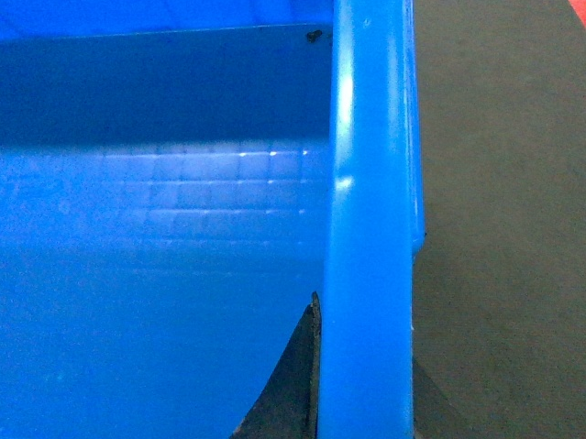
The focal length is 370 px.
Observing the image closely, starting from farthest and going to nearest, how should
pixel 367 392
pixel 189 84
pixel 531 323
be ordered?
pixel 531 323 → pixel 189 84 → pixel 367 392

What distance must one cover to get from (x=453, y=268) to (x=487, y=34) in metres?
0.38

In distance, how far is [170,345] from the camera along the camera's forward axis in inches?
8.90

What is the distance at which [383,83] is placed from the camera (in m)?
0.07

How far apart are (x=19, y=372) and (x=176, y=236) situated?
0.13 meters

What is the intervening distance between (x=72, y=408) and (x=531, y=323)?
36.5 cm

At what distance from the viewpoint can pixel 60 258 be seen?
0.26 meters

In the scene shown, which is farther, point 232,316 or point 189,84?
point 189,84

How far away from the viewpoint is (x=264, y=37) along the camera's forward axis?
26.4cm

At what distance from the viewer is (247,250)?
0.24m

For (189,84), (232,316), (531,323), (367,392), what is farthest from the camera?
(531,323)

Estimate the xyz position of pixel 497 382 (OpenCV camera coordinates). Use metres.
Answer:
(0.173, 0.139, 0.303)

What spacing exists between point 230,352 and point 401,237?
0.593 ft

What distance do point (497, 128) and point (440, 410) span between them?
1.578 feet

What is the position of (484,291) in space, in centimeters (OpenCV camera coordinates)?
(18.4, 7.0, 34.6)

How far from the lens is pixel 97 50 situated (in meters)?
0.29

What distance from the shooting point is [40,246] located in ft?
0.85

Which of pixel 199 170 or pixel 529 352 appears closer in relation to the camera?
pixel 199 170

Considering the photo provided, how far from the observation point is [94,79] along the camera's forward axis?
11.35 inches

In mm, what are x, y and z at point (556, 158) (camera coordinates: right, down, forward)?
(314, -73, 430)

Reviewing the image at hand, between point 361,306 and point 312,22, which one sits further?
point 312,22

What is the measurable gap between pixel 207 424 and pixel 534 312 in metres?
0.30

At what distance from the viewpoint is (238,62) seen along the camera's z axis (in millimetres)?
269
